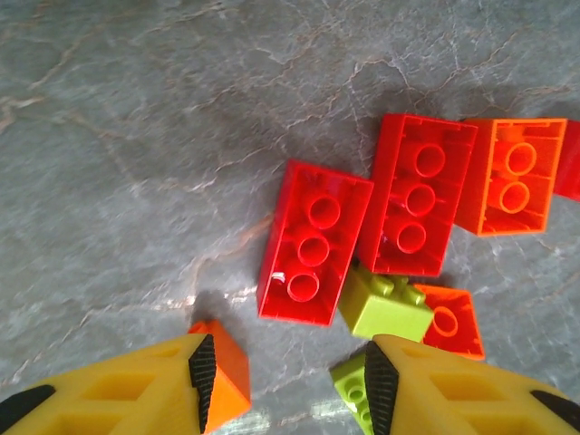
I'd like to know the width of the orange brick at (510, 176).
(A) 1.6 centimetres (B) 3.6 centimetres (C) 5.4 centimetres (D) 2.4 centimetres
B
What's the distance between the small green brick at (385, 304) and the orange brick at (510, 176)?
(A) 24.2 centimetres (B) 13.5 centimetres (C) 7.6 centimetres (D) 43.4 centimetres
C
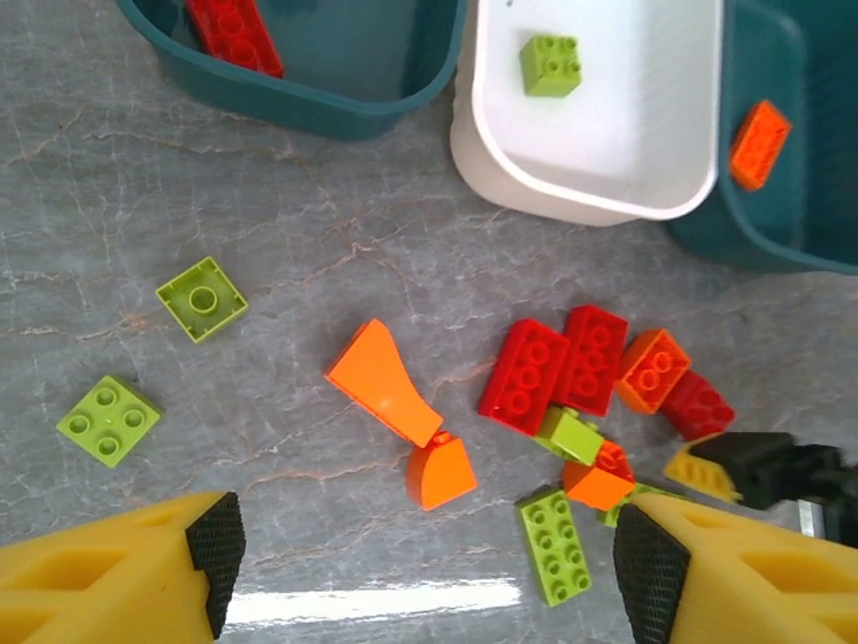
I'd like to know the width of the green square brick at (110, 419).
(A) 0.8 centimetres (B) 3.2 centimetres (C) 0.4 centimetres (D) 1.6 centimetres
B
What's the distance between the small orange wedge at (440, 470) and the small green brick at (551, 65)?
(A) 13.5 centimetres (B) 26.1 centimetres
B
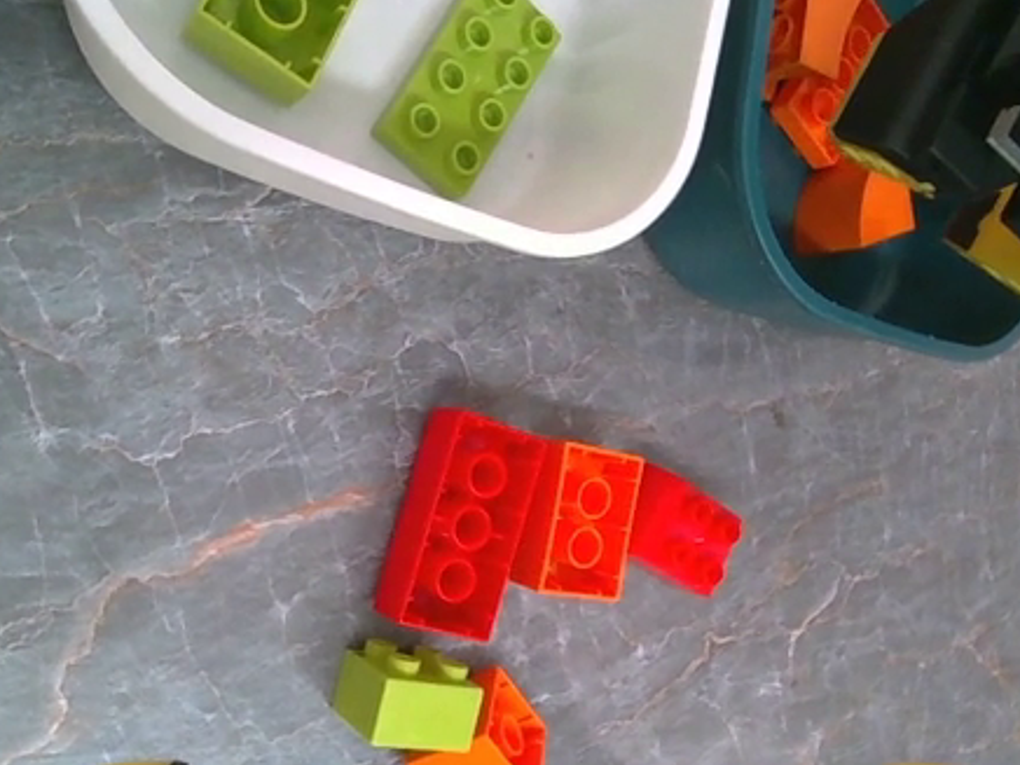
I'd like to know the width of the green block at (405, 700).
(A) 0.9 centimetres (B) 2.7 centimetres (C) 1.6 centimetres
B
What's the distance between the red brick at (462, 515) and the green block at (405, 700)?
(A) 2.6 centimetres (B) 5.6 centimetres
B
